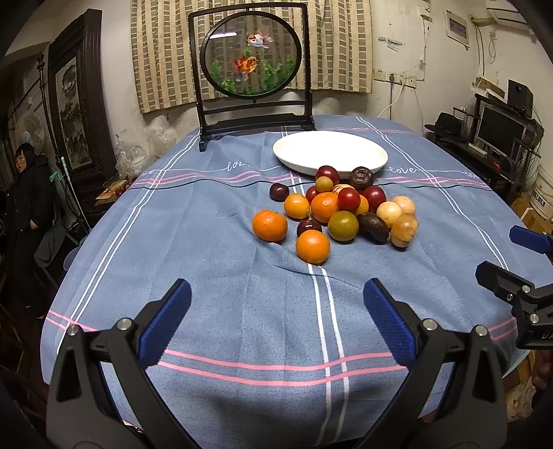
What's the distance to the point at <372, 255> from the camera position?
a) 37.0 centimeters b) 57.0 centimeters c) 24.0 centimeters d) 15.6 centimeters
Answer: c
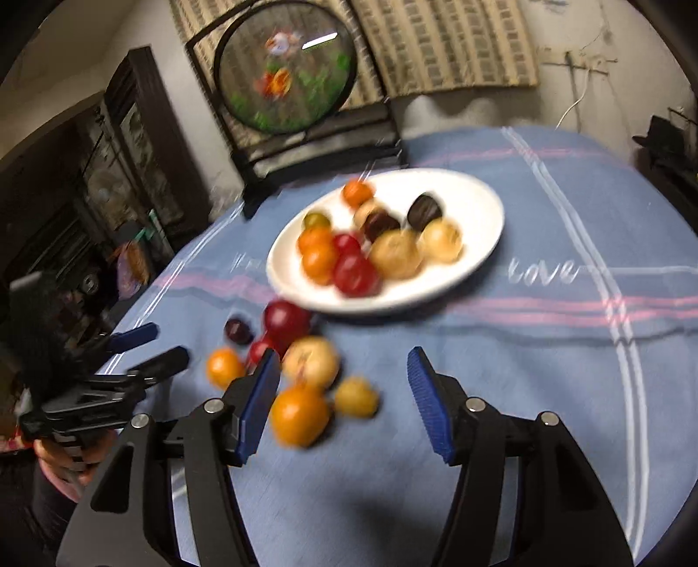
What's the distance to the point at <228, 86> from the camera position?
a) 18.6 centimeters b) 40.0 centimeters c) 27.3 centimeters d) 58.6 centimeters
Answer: b
